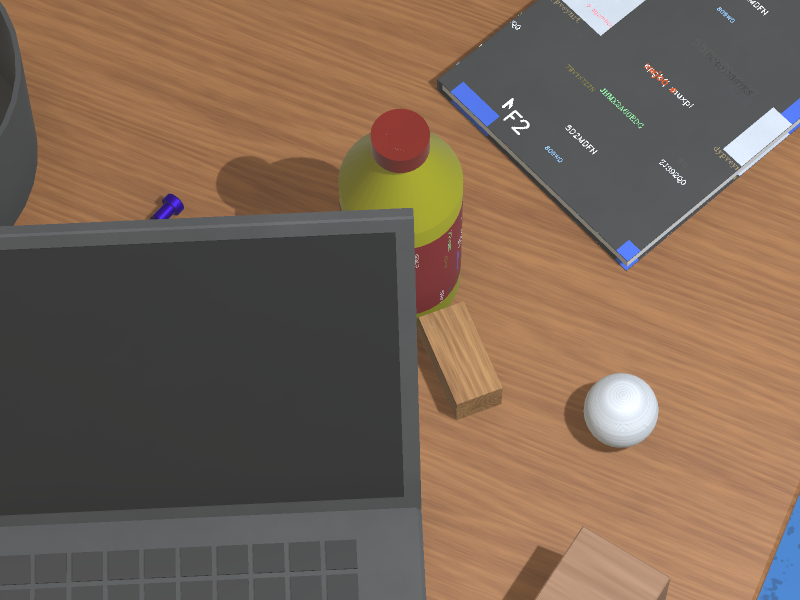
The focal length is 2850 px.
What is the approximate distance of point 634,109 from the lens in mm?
1610

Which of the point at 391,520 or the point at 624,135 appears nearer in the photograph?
the point at 391,520

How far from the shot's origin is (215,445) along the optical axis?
4.817 ft

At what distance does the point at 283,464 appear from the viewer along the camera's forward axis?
148.0 cm

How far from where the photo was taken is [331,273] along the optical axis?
1.390 metres

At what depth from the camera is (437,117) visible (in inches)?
63.88

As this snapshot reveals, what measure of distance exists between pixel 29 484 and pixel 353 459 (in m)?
0.169

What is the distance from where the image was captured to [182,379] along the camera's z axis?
1435 mm

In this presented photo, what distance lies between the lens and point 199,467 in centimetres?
147.9

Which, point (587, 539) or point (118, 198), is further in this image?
point (118, 198)

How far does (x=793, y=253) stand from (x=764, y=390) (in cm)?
8.6

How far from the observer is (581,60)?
162.4 centimetres

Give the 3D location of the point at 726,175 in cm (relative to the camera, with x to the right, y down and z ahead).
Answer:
(18.2, -6.9, 159.1)

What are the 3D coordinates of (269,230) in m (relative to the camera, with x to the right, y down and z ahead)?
(-0.063, -0.033, 1.370)

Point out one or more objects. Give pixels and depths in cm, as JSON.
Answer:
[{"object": "block", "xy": [460, 360], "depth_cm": 153.3}]

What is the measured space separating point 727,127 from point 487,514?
266 mm

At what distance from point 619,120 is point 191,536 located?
1.120 feet
